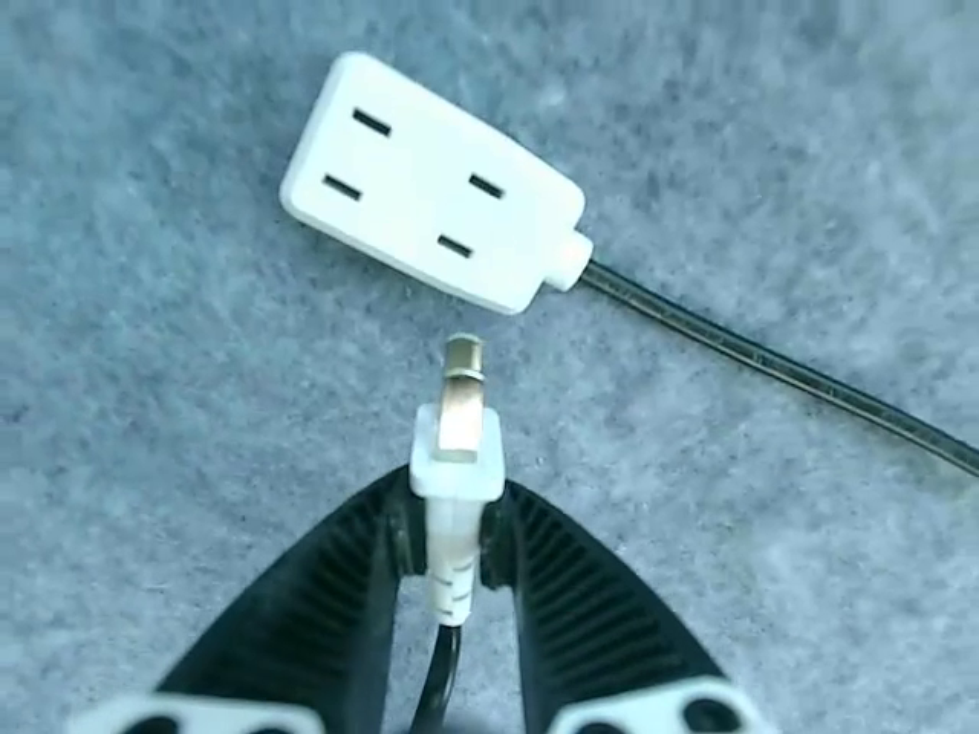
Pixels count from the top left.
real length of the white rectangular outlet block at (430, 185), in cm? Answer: A ruler laid along the white rectangular outlet block at (430, 185) would read about 5.6 cm.
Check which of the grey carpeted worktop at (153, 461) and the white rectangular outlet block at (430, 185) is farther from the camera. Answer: Of the two, the grey carpeted worktop at (153, 461) and the white rectangular outlet block at (430, 185), the farther is the grey carpeted worktop.
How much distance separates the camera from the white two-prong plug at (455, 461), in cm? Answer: The white two-prong plug at (455, 461) sits 11.4 cm from the camera.
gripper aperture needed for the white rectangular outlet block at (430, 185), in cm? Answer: To grasp the white rectangular outlet block at (430, 185), the gripper must open about 2.9 cm.
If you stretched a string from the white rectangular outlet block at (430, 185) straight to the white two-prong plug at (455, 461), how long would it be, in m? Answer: Going straight from the white rectangular outlet block at (430, 185) to the white two-prong plug at (455, 461) covers 0.047 m.
